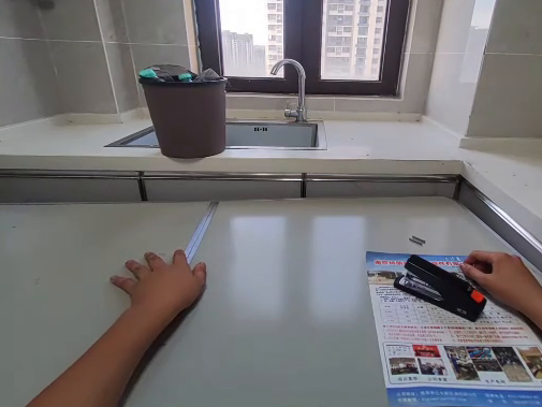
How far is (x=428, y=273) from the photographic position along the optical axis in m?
0.515

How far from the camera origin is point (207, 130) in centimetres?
85.7

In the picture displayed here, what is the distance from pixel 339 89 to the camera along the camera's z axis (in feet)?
4.327

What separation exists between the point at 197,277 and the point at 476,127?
85.2 cm

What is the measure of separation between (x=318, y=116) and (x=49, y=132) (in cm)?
89.7

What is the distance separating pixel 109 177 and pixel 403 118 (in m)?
1.041

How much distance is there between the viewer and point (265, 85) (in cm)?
128.6

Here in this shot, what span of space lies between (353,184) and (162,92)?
0.595m

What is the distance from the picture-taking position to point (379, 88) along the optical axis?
4.160 ft

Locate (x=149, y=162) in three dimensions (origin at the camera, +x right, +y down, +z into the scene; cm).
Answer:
(-31.4, -14.8, 93.6)

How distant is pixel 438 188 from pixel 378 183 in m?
0.172

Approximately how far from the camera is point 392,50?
1149 mm

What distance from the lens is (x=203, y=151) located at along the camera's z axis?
2.931 feet

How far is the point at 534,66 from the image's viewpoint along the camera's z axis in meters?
0.723

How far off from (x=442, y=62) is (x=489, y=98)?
1.399ft

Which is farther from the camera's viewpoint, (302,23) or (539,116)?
(302,23)

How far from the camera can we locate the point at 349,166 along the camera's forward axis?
2.866 ft

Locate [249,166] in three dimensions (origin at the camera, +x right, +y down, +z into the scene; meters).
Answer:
(-0.057, -0.131, 0.895)

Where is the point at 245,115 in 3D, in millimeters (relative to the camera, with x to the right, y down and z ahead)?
(-104, -456, 1282)
